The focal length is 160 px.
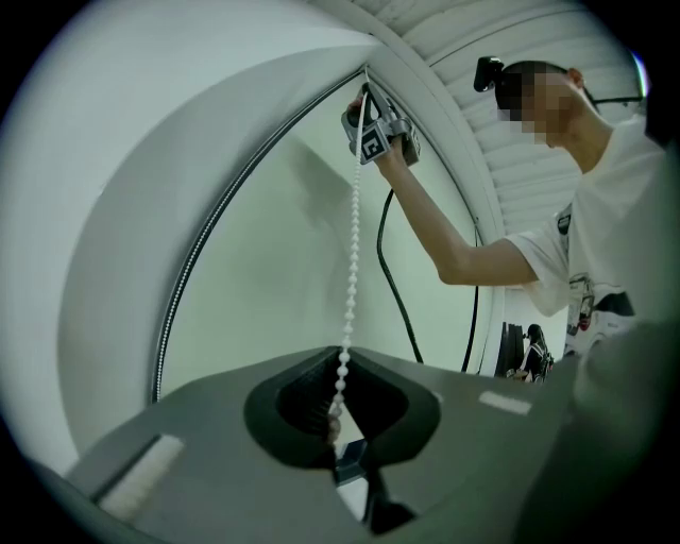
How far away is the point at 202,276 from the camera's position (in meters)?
0.196

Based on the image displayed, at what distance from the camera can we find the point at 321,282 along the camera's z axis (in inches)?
12.31

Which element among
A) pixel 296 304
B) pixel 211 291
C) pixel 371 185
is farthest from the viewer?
pixel 371 185

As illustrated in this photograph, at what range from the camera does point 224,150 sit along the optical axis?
0.720 ft

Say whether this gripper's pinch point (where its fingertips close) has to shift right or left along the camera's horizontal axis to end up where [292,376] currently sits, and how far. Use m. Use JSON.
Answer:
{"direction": "left", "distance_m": 0.028}

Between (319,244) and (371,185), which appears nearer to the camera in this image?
(319,244)

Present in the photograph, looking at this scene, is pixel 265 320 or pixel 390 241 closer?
pixel 265 320

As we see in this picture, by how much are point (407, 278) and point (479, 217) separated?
60.89 inches

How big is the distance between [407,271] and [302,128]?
1.622ft

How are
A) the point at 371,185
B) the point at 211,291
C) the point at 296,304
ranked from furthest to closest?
the point at 371,185, the point at 296,304, the point at 211,291

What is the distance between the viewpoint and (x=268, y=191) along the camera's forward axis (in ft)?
0.861

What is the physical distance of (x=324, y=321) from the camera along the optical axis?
0.309 meters

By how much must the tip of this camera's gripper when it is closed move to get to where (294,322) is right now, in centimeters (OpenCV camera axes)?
(-8.5, 3.9, 16.4)

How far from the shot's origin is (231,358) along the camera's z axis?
20.7 centimetres

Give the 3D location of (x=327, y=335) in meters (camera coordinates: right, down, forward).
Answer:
(-0.020, 0.130, 0.309)

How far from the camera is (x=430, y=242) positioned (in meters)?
0.276

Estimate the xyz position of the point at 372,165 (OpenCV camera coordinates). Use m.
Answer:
(0.106, -0.324, 0.436)

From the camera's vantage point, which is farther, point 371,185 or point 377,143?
point 371,185

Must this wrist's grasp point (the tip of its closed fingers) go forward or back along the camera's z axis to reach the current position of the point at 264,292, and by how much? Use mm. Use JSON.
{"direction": "forward", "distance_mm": 138}

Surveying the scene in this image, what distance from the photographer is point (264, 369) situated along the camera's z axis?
0.215 ft

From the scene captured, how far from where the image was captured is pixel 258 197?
252 millimetres

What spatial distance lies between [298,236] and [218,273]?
15.0 centimetres

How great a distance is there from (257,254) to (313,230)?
0.390 feet

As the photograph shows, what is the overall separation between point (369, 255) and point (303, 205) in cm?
19.1

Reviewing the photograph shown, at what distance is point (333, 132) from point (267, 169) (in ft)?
0.820

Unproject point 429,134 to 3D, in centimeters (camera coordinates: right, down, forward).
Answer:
(62.7, -93.2, 81.2)

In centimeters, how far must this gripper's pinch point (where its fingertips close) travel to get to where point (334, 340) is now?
22.6
